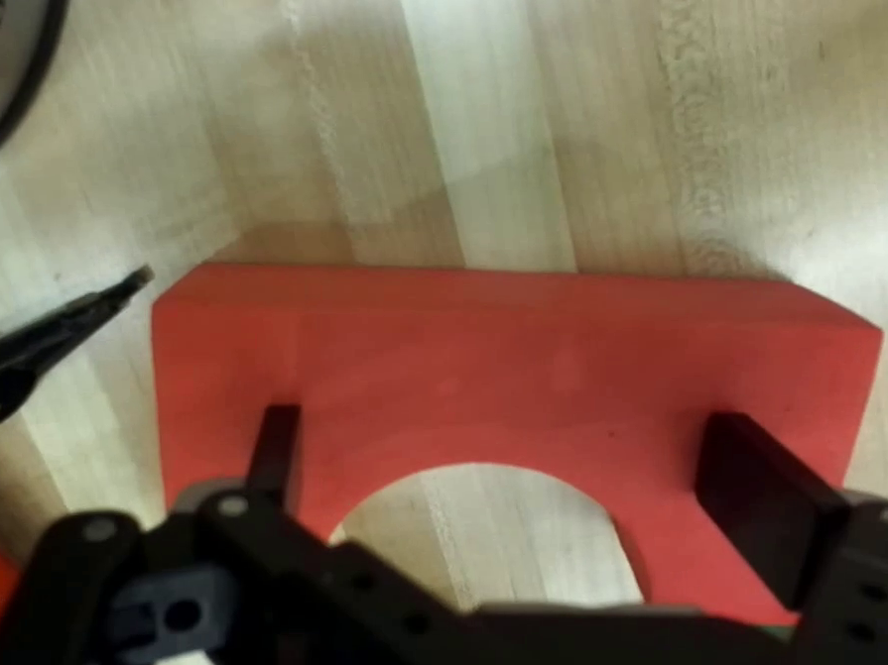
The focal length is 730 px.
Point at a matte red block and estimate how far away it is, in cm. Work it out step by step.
Location: (560, 375)
Edge pixels: (154, 333), (845, 467)
Size in pixels = sqrt((845 - 154)^2 + (467 - 333)^2) = 704 px
Actual size: about 15.2 cm
Depth = focal length * actual size / size in pixels = 730 * 15.2 / 704 = 15.8 cm
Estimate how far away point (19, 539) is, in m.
0.23
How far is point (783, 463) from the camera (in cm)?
13.4
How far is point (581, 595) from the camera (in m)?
0.22
